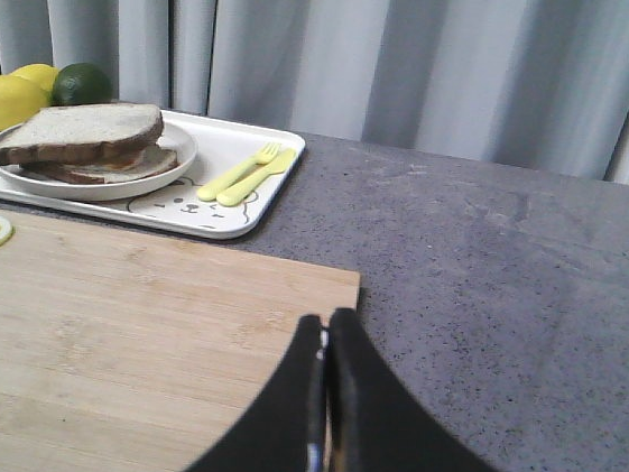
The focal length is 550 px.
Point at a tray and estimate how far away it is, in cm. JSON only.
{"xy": [173, 209], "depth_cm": 52.1}
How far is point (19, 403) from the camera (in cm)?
29.7
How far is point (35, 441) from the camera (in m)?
0.278
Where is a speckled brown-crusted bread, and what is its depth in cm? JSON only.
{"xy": [83, 133], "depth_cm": 53.0}
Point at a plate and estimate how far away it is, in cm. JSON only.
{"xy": [175, 139], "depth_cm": 64.2}
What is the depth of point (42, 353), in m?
0.330
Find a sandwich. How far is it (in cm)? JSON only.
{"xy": [103, 142], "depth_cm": 51.6}
